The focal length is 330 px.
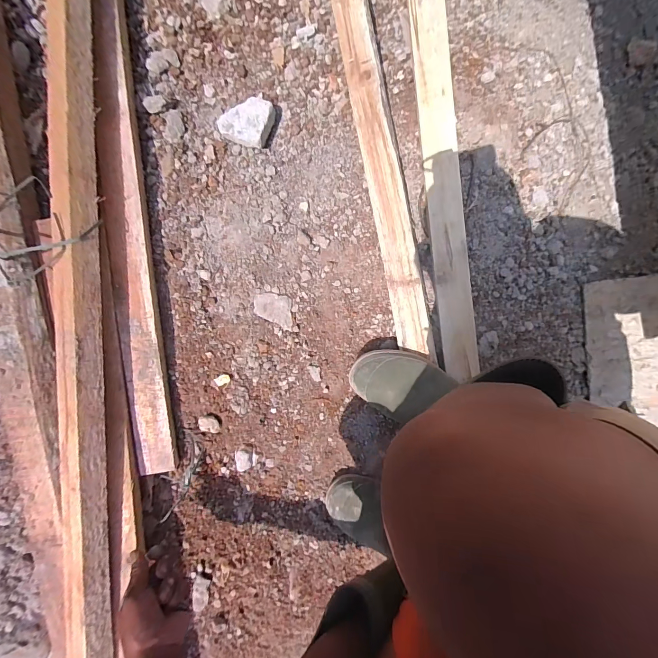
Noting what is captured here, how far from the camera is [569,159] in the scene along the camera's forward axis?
23.93 inches

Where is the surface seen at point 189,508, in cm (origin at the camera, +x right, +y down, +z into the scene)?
(-25.4, 32.7, 61.0)

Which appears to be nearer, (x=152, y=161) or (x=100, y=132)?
(x=100, y=132)

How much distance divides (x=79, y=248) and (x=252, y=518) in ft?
1.70

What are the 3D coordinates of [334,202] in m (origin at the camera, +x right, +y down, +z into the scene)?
(0.010, -0.223, 0.588)

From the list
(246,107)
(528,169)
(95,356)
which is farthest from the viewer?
(528,169)

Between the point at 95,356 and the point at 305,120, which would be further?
the point at 305,120

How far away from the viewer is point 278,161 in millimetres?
582

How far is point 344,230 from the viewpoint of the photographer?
590 millimetres

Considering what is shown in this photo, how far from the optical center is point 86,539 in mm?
487

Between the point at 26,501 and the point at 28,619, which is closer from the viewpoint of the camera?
the point at 26,501

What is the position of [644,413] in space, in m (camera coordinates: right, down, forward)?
(0.573, 0.153, 0.607)

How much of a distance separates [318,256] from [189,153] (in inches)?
11.22

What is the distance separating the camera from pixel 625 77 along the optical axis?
1.991 ft

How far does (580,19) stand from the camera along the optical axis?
60.1cm

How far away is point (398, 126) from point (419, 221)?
168 millimetres

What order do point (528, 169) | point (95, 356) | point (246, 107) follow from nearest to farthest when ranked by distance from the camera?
point (95, 356)
point (246, 107)
point (528, 169)

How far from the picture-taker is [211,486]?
607 mm

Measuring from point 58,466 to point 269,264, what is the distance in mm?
461

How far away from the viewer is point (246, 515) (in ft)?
1.97

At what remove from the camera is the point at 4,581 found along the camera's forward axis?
600 mm

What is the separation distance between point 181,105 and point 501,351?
71.5cm

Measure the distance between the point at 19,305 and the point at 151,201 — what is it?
0.846 feet
